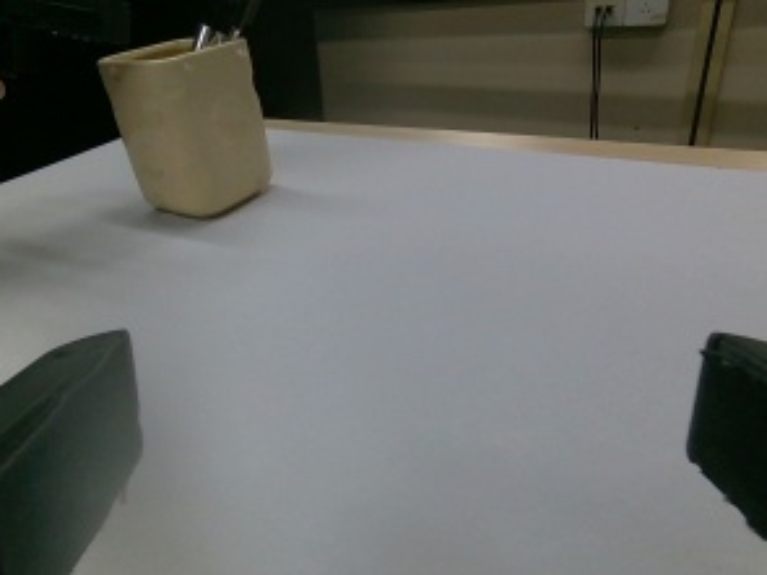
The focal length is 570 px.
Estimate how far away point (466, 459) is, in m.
0.194
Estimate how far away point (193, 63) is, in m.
0.355
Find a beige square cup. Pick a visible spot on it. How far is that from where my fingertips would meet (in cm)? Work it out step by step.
Where the fingertips would meet: at (405, 344), depth ≈ 11.2 cm
Beige square cup: at (183, 97), depth ≈ 35.7 cm
Forward = object depth - fingertip depth = 35.7 - 11.2 = 24.5 cm
Right of the fingertips ≈ -12.1 cm
Down from the fingertips ≈ -14.2 cm
Straight-line distance = sqrt(forward^2 + right^2 + down^2) = sqrt(24.5^2 + (-12.1)^2 + (-14.2)^2) = 30.8 cm
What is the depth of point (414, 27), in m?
1.492
